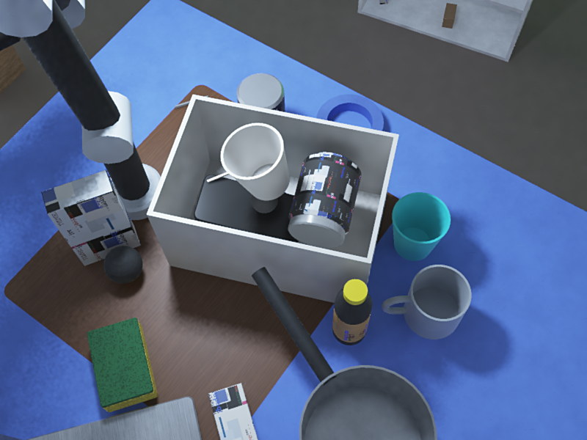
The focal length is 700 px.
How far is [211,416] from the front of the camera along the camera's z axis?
0.974m

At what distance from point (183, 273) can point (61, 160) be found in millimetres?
299

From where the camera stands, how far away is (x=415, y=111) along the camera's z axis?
2.317 m

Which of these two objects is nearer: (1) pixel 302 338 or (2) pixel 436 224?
(1) pixel 302 338

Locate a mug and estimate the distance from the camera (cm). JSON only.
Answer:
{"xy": [434, 299], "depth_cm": 104.1}

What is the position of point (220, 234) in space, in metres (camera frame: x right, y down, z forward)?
(-0.096, 0.019, 0.924)

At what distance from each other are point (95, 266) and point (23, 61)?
162.7 cm

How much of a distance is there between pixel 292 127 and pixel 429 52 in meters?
1.554

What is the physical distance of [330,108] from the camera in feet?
3.858

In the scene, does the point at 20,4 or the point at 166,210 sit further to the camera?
the point at 166,210

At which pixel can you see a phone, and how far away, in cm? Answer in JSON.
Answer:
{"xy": [239, 210], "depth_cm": 103.8}

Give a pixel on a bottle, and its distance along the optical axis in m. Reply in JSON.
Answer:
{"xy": [351, 312], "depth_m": 0.909}

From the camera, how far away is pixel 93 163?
1165 mm

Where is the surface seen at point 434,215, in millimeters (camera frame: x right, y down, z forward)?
(210, -7, 1046)

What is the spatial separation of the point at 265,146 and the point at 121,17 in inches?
69.20

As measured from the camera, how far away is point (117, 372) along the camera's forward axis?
0.967m

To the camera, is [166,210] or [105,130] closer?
[105,130]

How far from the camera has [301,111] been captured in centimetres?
120.4

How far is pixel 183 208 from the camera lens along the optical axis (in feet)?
3.492

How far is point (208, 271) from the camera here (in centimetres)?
106.0

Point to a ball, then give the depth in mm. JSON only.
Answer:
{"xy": [122, 265], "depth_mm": 1022}
